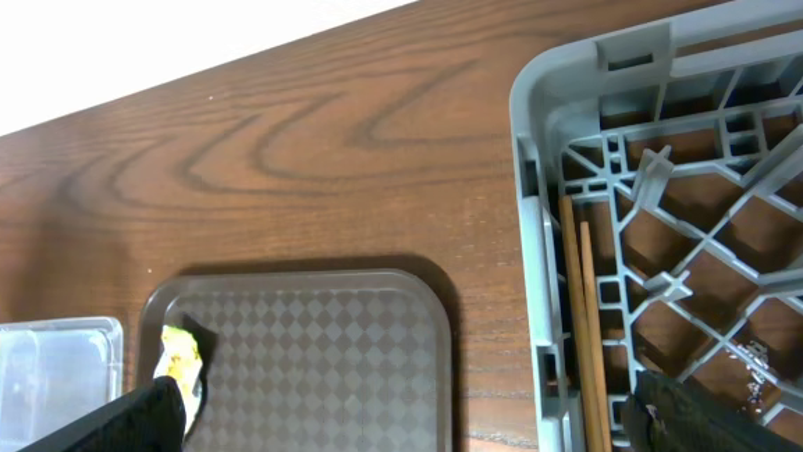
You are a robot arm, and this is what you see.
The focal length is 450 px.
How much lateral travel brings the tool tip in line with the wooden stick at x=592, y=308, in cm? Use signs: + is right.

+11.1

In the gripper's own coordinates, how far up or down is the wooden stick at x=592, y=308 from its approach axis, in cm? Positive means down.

+6.8

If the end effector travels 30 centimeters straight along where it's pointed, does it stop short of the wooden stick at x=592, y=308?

No.

